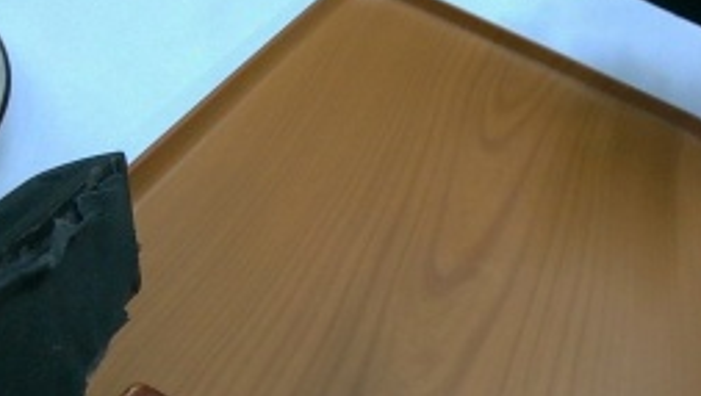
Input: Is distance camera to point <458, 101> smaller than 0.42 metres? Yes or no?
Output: yes
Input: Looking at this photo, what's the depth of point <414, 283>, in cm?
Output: 23.6 centimetres
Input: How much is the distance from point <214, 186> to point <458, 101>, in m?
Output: 0.151 metres
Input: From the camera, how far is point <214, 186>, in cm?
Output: 24.3 centimetres
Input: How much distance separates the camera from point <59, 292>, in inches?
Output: 2.8 inches
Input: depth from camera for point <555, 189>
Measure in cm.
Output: 29.8 centimetres
